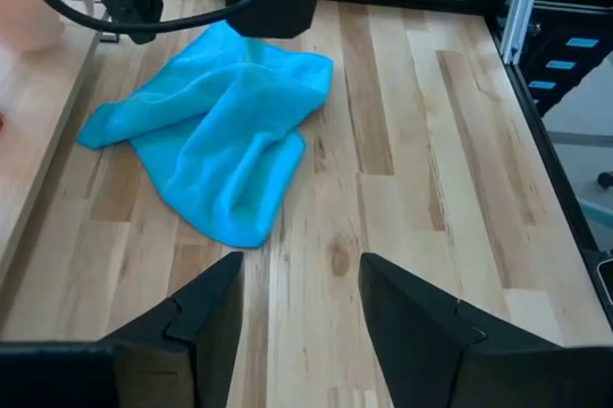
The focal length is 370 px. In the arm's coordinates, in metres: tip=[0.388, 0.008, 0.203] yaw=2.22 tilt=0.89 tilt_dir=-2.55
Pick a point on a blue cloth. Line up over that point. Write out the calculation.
Blue cloth: at (208, 120)
Where the gripper would land: (268, 370)
Gap right in the picture ≈ -0.066 m
Gap up in the picture ≈ 0.229 m
Picture right, in the arm's axes = (cos(yaw), sin(yaw)) = (cos(2.22), sin(2.22)) = (-0.605, 0.797)
Picture up, in the arm's axes = (-sin(yaw), cos(yaw)) = (-0.797, -0.605)
Move = gap right × picture right + gap up × picture up = -0.066 × (-0.605, 0.797) + 0.229 × (-0.797, -0.605) = (-0.143, -0.191) m
New position = tip + move = (0.388, 0.008) + (-0.143, -0.191) = (0.245, -0.183) m
Length of the move = √((-0.143)² + (-0.191)²) = 0.239 m
Already lined up (within 0.02 m)? 0.239 ≥ 0.02, so no
